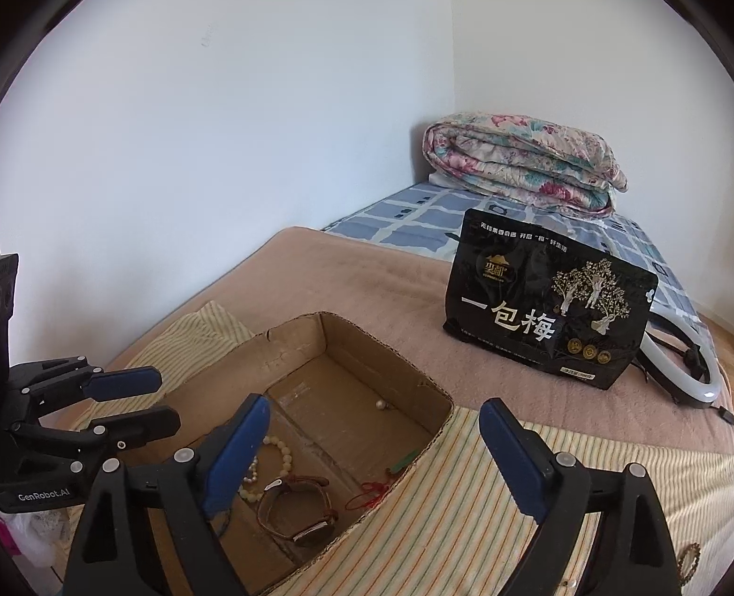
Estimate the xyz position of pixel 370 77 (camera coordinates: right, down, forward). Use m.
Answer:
(0.006, -0.623, 0.639)

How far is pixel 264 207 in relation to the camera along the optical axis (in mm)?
533

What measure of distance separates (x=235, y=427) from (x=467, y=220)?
28.5 cm

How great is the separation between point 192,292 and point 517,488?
1.717 ft

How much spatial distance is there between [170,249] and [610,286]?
1.946 feet

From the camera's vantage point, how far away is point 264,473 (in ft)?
0.654

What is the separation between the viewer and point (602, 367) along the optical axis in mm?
232

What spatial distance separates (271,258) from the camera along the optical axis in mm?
513

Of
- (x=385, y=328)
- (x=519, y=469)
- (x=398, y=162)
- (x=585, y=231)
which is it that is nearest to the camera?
(x=519, y=469)

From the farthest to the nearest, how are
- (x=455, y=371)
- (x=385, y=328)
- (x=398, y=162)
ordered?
(x=398, y=162), (x=385, y=328), (x=455, y=371)

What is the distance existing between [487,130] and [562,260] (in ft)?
2.532

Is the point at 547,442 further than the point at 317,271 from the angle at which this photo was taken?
No

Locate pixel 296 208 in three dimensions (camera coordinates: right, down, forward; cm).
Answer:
(-15.6, -19.9, 60.7)

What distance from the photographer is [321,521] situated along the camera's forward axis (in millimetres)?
154

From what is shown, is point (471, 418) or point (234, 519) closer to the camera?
point (234, 519)

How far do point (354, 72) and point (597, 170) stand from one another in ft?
2.571

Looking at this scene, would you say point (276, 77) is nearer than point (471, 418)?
No

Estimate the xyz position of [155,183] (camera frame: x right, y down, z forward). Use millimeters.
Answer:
(-317, -178, 324)

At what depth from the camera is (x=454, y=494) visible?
183 mm

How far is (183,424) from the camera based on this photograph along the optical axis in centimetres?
20.8

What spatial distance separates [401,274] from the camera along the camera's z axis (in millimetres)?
456

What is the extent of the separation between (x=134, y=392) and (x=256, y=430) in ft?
0.396

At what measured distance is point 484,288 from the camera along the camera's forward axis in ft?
0.963
